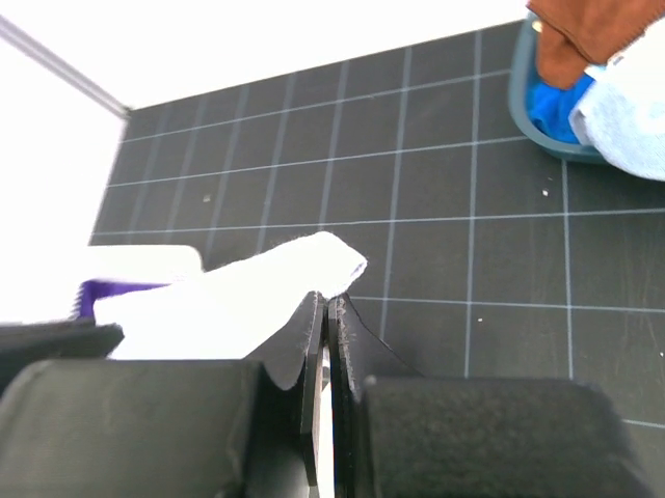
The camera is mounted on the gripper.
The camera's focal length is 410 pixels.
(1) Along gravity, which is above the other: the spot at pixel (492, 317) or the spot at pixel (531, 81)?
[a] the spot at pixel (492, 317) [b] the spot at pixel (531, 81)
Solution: [b]
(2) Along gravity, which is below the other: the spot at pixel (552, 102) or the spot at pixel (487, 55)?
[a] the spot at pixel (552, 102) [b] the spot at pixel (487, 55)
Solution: [b]
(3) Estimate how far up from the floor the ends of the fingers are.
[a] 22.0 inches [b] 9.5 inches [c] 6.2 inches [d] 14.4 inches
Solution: [d]
